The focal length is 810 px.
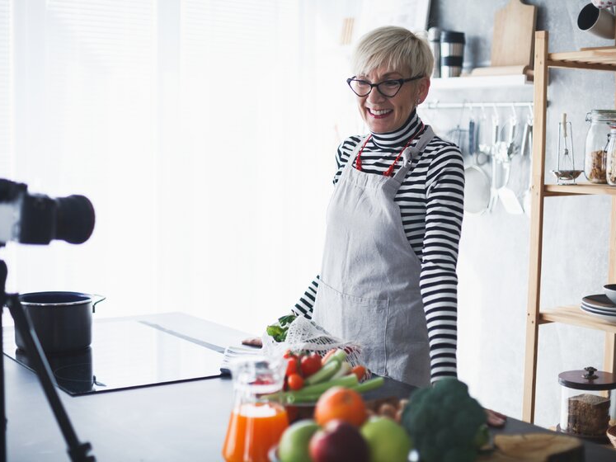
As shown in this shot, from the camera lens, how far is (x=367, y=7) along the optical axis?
417 centimetres

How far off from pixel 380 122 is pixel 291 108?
2.18 metres

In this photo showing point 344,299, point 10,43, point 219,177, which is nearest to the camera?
point 344,299

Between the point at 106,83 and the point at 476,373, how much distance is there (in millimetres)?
2156

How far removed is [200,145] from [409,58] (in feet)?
6.80

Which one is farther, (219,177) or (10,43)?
(219,177)

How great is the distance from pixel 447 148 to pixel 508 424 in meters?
0.82

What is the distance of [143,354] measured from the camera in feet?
6.68

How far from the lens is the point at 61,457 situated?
1.31 meters

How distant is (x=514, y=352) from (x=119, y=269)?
6.05ft

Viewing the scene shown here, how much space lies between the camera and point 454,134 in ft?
12.1

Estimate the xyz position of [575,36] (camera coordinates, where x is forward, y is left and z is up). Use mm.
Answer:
(3198, -1056, 768)

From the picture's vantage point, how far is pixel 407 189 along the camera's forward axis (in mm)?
2079

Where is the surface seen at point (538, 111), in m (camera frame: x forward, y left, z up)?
(2.82, -0.81, 0.42)

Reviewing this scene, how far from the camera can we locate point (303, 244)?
14.3 ft

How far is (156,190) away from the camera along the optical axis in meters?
3.86

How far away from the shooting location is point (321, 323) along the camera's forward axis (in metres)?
2.25

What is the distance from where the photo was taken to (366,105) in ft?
6.97

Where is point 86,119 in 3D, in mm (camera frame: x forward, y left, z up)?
(3633, 1003, 505)

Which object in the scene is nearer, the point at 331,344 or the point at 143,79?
the point at 331,344

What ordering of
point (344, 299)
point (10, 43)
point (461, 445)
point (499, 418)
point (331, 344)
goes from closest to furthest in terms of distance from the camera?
point (461, 445)
point (499, 418)
point (331, 344)
point (344, 299)
point (10, 43)

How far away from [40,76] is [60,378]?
2080 millimetres
